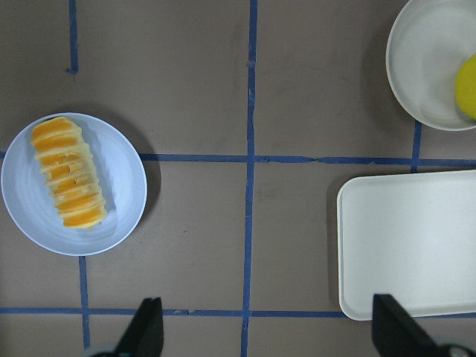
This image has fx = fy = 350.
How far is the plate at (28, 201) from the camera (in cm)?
49.3
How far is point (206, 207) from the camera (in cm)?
50.5
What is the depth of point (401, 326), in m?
0.12
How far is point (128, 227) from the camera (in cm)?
49.2
